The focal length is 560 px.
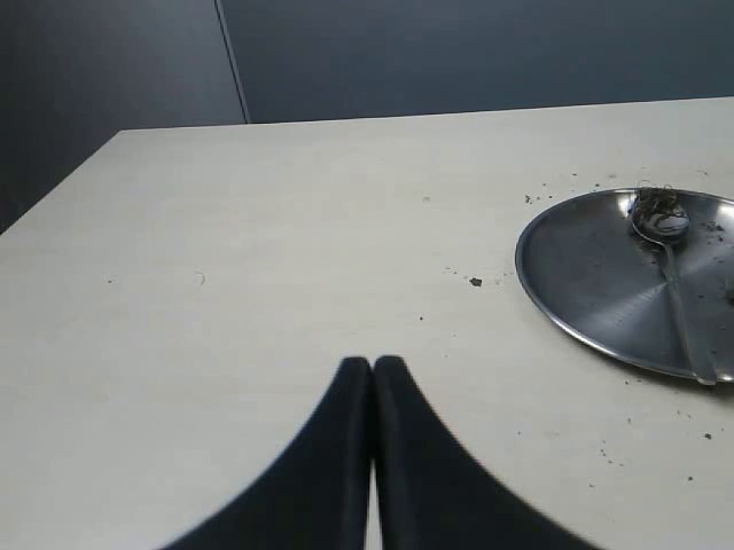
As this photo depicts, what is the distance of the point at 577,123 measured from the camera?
61.6cm

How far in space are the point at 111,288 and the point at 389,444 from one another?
0.410m

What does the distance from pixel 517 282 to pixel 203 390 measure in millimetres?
222

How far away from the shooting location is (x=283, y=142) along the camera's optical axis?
25.63 inches

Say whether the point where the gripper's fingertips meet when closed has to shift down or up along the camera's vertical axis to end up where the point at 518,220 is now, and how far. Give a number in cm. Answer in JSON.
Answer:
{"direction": "up", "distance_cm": 5.6}

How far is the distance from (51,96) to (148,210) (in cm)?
57.6

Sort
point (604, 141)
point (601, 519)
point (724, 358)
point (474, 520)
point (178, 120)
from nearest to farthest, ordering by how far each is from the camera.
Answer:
point (474, 520), point (601, 519), point (724, 358), point (604, 141), point (178, 120)

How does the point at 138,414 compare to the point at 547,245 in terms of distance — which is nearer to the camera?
the point at 138,414

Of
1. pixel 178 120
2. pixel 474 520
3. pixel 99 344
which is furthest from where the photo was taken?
pixel 178 120

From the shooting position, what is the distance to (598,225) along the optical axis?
0.431m

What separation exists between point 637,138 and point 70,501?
56.3cm

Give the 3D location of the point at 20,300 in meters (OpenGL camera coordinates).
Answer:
(-0.266, -0.039, -0.440)

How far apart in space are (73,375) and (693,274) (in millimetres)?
409

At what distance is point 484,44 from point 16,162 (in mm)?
852

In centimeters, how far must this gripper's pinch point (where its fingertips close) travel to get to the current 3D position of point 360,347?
24.3

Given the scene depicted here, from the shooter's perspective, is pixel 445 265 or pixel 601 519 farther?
pixel 445 265

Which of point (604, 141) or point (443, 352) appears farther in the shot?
point (604, 141)

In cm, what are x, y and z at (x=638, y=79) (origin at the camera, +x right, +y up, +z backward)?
(39.4, 24.5, -82.2)

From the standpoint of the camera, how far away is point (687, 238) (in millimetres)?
403

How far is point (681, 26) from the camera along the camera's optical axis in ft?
2.560

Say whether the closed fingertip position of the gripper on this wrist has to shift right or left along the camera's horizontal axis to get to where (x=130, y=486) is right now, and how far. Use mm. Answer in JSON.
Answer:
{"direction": "left", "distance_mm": 123}

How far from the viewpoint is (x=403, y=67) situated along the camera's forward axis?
2.799 feet

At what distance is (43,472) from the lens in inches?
12.09

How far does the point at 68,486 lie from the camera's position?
0.298 metres

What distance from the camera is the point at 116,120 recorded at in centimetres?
98.1

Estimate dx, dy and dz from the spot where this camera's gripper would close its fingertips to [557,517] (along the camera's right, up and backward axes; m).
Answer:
(0.087, -0.091, -0.143)

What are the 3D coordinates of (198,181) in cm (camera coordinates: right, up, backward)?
(-17.2, 7.1, -58.6)
